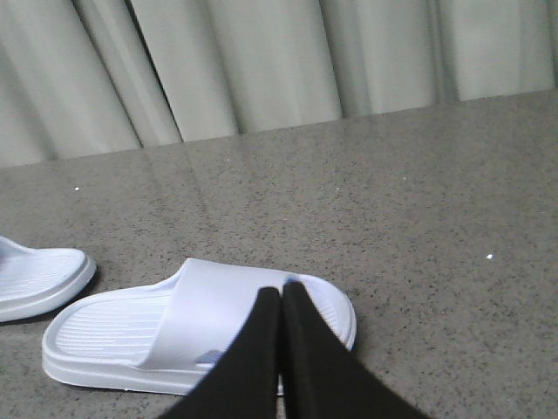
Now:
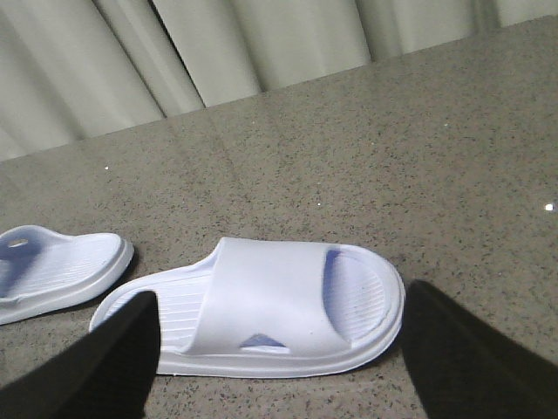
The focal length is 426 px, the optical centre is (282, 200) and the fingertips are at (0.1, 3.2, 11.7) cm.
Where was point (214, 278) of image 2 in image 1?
[174, 297]
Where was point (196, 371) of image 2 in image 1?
[148, 387]
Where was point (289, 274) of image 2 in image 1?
[249, 296]
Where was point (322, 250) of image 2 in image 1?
[281, 277]
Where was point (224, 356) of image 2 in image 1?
[178, 372]
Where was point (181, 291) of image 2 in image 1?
[140, 310]
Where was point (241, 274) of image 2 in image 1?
[202, 293]
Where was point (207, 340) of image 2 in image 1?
[163, 355]
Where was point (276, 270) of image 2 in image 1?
[237, 291]
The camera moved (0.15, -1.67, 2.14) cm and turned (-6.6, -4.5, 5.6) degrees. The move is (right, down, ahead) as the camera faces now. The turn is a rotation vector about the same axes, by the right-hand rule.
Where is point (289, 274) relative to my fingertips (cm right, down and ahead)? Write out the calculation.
Match in image 1: (249, 296)
Lens distortion: small
Without the rotation = (249, 296) rotated by (6.6, 4.5, -5.6) degrees = (290, 246)
Shift in y = 246 − 274 = -28 px
Pixels from centre = 246 − 200 = 46 px
Depth = (focal length × move down − pixels from centre × move ahead) / shift = (426 × (-1.67) − 46 × 2.14) / (-28) = (-711.42 − 98.44) / (-28) = -809.86 / (-28) = 28.9 cm
Right of the camera = (x − centre x) × depth / focal length = (289 − 282) × 28.9 / 426 = 0.5 cm
Down from the camera = (y − centre y) × depth / focal length = (274 − 200) × 28.9 / 426 = 5.0 cm
Offset = (right, down, depth) − fingertips = (0.5, 5.0, 28.9) − (0.1, 3.2, 11.7) = (0.4, 1.8, 17.2) cm
Between the fingers? no
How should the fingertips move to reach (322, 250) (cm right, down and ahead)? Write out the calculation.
Match in image 1: (281, 277)
Lens distortion: small
Without the rotation = (281, 277) rotated by (6.6, 4.5, -5.6) degrees = (319, 225)
Shift in y = 225 − 250 = -25 px
Pixels from centre = 225 − 200 = 25 px
Depth = (focal length × move down − pixels from centre × move ahead) / shift = (426 × (-1.67) − 25 × 2.14) / (-25) = (-711.42 − 53.5) / (-25) = -764.92 / (-25) = 30.6 cm
Right of the camera = (x − centre x) × depth / focal length = (322 − 282) × 30.6 / 426 = 2.9 cm
Down from the camera = (y − centre y) × depth / focal length = (250 − 200) × 30.6 / 426 = 3.6 cm
Offset = (right, down, depth) − fingertips = (2.9, 3.6, 30.6) − (0.1, 3.2, 11.7) = (2.8, 0.4, 18.9) cm
Between the fingers? no
